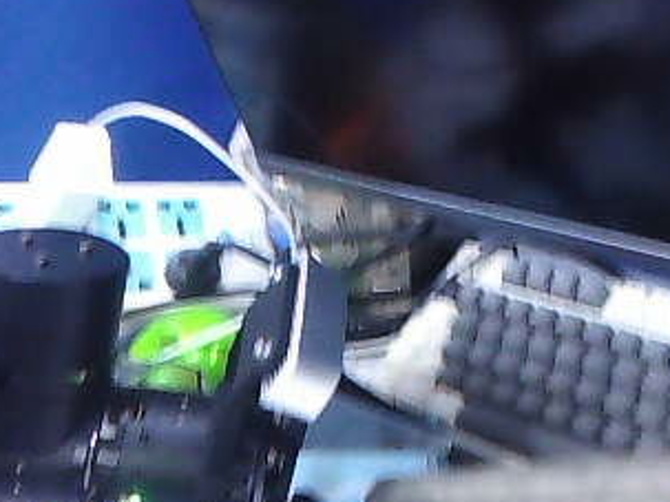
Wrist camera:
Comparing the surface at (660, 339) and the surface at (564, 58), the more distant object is the surface at (660, 339).
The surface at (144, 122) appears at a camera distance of 81.9 cm.
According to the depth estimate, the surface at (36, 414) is 42.3 cm from the camera.
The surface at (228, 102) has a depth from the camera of 87.5 cm.
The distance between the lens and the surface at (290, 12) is 47.7 cm.
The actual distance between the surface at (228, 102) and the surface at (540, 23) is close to 52.8 cm.
